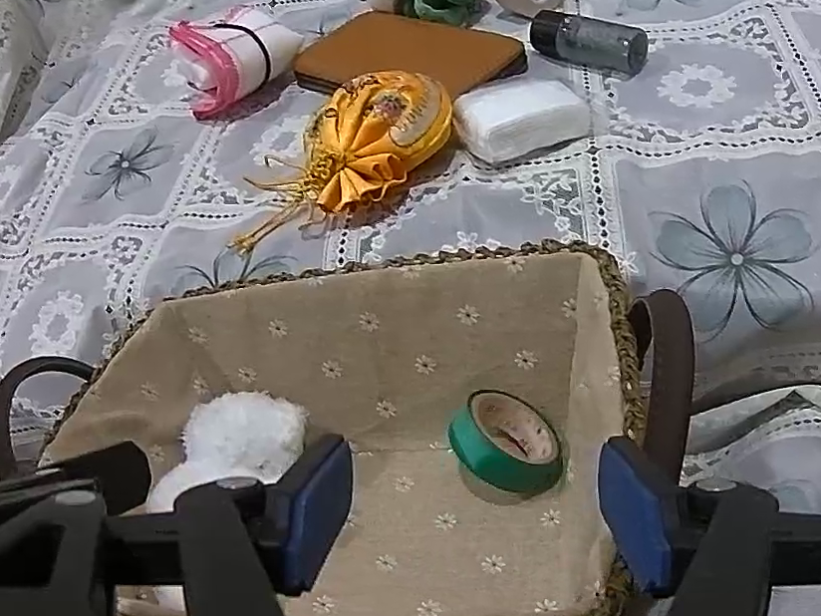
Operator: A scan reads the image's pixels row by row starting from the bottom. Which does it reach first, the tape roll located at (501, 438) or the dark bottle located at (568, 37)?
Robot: the tape roll
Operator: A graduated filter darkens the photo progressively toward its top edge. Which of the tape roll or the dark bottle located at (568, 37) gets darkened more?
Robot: the dark bottle
